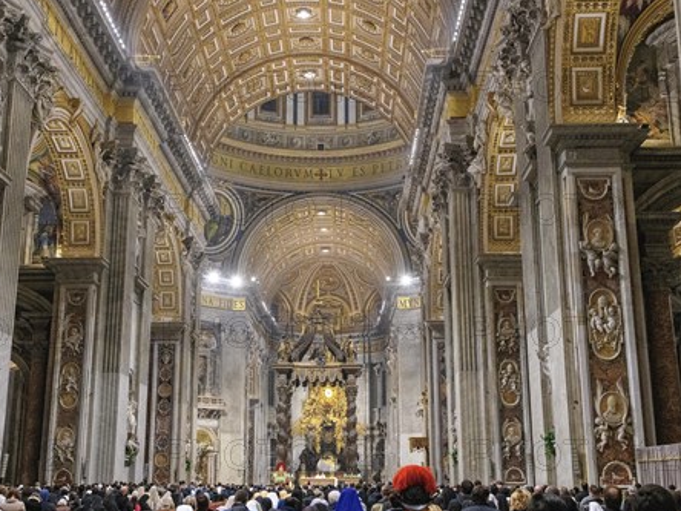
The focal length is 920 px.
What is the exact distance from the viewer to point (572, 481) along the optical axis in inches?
446

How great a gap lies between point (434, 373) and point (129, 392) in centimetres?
983

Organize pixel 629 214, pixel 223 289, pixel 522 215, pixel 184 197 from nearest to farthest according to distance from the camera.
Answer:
pixel 629 214
pixel 522 215
pixel 184 197
pixel 223 289

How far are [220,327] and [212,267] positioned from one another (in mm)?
2866

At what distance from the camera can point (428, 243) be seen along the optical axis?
28265mm

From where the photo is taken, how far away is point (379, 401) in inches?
2018

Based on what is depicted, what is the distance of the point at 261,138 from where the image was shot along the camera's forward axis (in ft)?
134

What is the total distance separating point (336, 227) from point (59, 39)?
2971 cm

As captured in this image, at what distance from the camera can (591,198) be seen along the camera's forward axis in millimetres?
11928

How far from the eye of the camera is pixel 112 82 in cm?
2011

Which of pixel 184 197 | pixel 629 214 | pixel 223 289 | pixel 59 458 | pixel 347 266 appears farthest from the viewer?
pixel 347 266

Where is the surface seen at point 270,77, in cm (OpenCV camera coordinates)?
(-241, -614, 3151)

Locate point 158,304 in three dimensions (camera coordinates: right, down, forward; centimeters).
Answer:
(-546, 148, 2739)

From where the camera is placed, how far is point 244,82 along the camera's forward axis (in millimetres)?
30705

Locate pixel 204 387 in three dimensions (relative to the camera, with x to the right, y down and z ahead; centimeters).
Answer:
(-620, 602, 4167)

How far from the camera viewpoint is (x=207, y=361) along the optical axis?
138 feet

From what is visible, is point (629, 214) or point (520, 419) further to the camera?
point (520, 419)

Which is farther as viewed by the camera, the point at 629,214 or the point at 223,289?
the point at 223,289

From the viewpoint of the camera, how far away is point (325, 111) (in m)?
41.8

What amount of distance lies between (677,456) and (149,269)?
51.7ft

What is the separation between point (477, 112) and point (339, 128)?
73.8 feet

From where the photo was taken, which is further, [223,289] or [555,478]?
[223,289]

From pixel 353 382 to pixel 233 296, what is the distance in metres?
7.04
